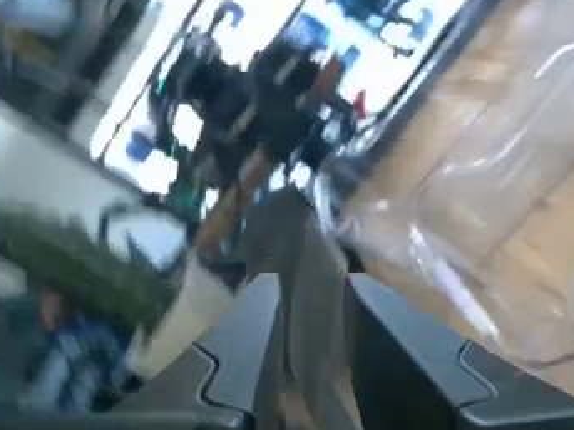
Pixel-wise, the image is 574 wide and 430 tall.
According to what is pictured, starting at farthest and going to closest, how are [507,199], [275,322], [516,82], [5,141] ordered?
[5,141] → [516,82] → [507,199] → [275,322]

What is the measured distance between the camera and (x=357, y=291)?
0.095m

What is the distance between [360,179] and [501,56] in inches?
9.75

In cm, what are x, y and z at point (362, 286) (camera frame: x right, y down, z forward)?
(1.3, 1.3, 9.7)

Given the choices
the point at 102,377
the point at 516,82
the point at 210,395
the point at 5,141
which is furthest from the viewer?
the point at 5,141

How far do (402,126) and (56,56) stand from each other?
2.798m

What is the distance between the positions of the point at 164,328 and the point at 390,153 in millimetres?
369

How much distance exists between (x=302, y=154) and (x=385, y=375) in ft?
2.171

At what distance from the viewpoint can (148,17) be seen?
3.029 meters

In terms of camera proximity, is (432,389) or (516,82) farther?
(516,82)

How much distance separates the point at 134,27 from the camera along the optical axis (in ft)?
9.959

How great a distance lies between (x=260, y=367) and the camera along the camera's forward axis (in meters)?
0.070

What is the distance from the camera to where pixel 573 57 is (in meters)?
0.470

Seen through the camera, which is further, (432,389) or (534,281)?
(534,281)

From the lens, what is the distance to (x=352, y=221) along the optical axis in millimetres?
712

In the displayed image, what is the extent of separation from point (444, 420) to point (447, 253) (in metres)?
0.415

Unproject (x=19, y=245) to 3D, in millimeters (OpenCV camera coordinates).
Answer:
(-304, 34, 606)

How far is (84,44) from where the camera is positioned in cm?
302.5

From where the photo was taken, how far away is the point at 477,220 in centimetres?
45.2

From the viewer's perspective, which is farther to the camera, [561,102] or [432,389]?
[561,102]

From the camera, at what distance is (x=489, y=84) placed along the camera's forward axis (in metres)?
0.587

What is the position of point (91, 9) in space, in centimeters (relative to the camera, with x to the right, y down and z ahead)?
(-109.3, -114.8, 298.9)

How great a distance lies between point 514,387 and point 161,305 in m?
0.624
